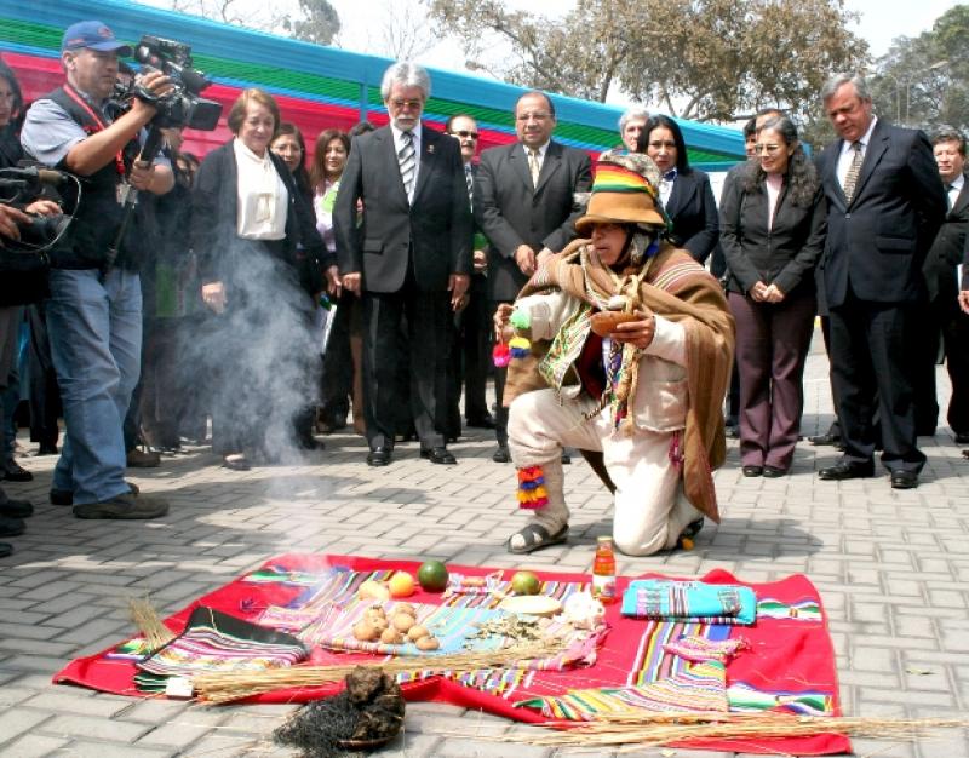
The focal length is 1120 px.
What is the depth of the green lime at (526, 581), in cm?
426.2
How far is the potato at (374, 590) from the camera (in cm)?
419.1
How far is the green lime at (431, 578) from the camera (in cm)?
433.2
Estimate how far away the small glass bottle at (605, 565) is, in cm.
425.4
